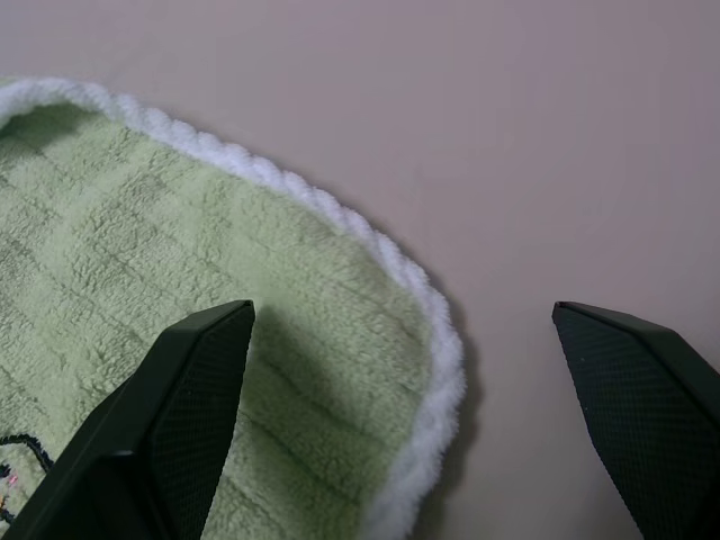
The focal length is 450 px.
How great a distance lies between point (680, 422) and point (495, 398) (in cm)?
3.5

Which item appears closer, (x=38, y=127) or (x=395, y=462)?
(x=395, y=462)

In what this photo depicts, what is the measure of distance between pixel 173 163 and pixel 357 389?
0.08 m

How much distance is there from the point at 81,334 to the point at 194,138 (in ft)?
0.19

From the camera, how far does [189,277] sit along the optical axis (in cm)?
10.6

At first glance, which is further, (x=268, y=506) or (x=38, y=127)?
(x=38, y=127)

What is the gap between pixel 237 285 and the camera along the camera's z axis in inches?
4.26

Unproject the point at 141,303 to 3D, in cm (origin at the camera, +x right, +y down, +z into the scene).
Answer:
(-4.9, 0.8, 10.2)

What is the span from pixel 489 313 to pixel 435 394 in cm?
2.3

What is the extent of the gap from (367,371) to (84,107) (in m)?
0.11

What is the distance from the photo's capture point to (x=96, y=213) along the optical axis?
0.386ft

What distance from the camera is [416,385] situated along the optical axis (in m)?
0.09

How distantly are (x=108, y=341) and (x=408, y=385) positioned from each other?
0.07 metres

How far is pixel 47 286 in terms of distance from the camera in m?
0.11

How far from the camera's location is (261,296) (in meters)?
0.11

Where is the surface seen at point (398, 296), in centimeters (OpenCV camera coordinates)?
(1.0, 0.6, 10.1)

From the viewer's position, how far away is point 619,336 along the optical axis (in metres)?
0.08

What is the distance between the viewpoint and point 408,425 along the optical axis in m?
0.09

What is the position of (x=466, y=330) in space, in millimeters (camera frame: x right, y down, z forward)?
(25, 13, 99)

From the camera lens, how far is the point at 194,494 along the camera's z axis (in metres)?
0.07

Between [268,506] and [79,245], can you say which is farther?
[79,245]
